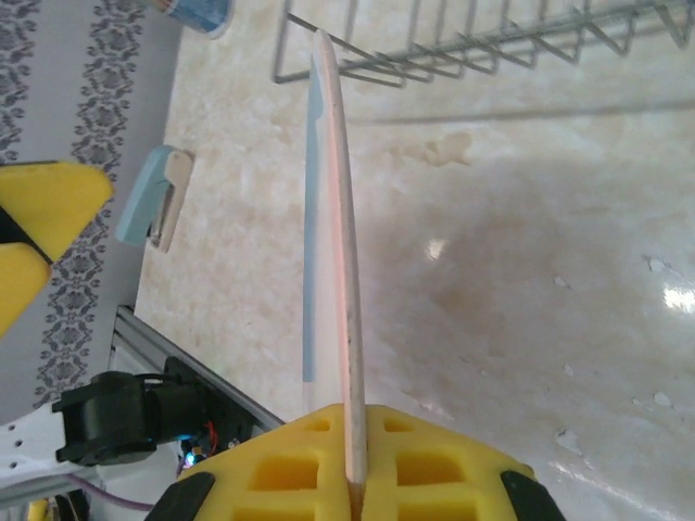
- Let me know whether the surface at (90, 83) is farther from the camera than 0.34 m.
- Yes
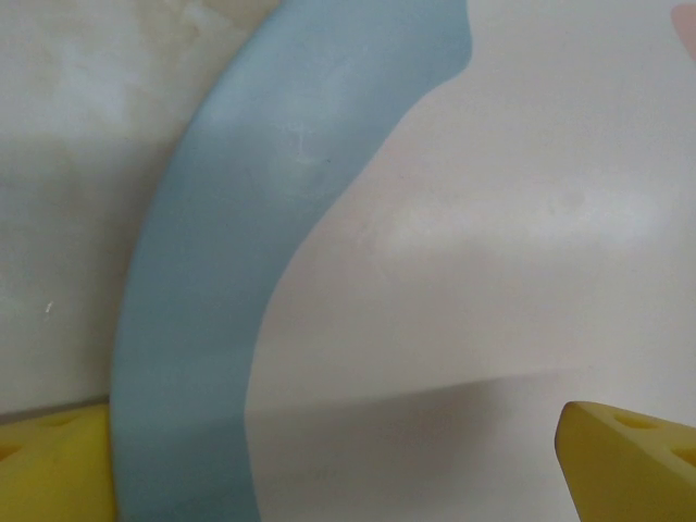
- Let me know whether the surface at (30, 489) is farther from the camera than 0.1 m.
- No
